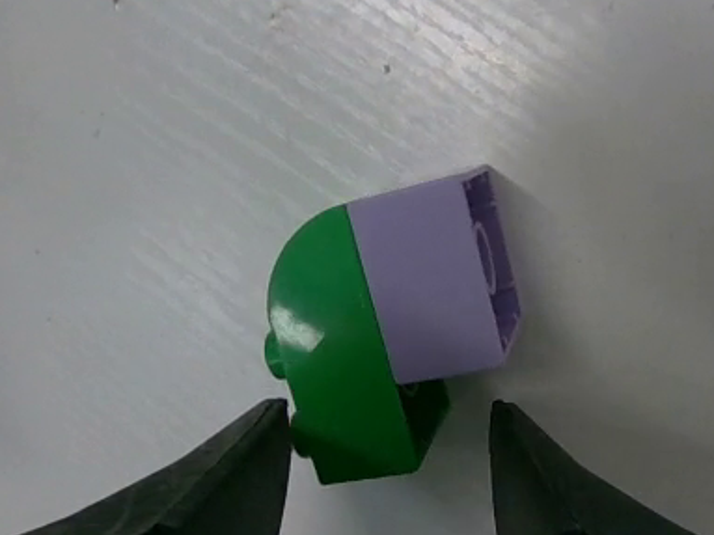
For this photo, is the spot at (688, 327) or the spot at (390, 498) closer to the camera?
The spot at (688, 327).
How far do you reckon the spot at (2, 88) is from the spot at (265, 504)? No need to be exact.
11 cm.
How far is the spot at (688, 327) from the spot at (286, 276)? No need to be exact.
8 cm.
